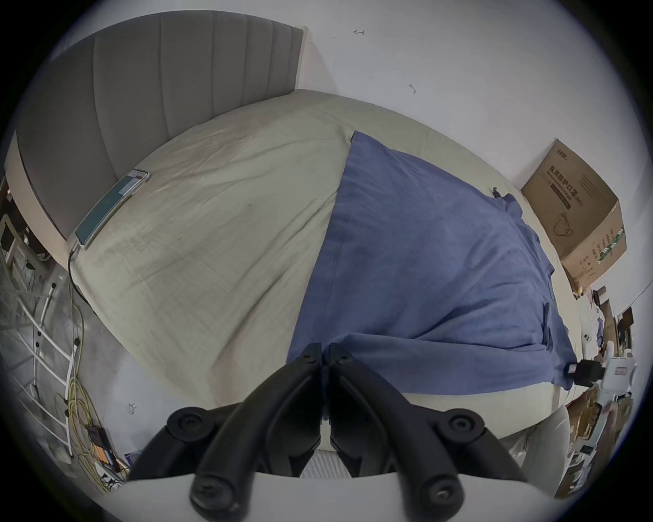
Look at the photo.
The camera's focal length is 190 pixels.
[request] How far into the scene is the surface at x=173, y=160, counting from the camera?
[reply] 245 mm
[request] Camera-to-surface at x=190, y=353 range?
[reply] 116 mm
[request] Give me the depth of the surface at x=458, y=148.
[reply] 673 mm
[request] Straight-line distance, the surface at x=207, y=221 to the surface at x=170, y=332?
[reply] 124 mm
[request] Please report the distance between the lens and the surface at x=183, y=186.
[reply] 210 mm
[request] Tell me: the surface at x=271, y=360 or the surface at x=207, y=221, which is nearer the camera?
[reply] the surface at x=271, y=360
[request] what depth is the surface at x=170, y=332 at
[reply] 119 mm
